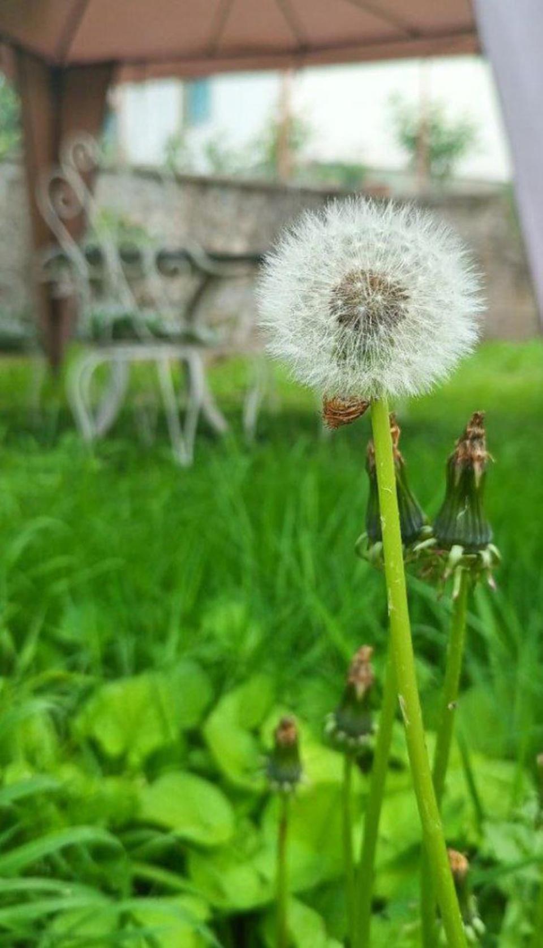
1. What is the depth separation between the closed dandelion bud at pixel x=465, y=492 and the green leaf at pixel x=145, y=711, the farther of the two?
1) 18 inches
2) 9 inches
2
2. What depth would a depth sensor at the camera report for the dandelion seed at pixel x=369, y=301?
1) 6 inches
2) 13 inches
2
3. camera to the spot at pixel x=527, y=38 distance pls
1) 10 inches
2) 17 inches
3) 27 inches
3
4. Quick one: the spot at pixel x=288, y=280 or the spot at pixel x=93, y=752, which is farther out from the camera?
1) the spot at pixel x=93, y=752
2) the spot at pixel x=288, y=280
1
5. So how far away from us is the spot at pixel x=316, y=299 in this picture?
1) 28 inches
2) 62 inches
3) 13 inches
3
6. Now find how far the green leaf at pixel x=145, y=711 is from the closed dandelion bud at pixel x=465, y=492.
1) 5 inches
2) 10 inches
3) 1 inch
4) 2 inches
2
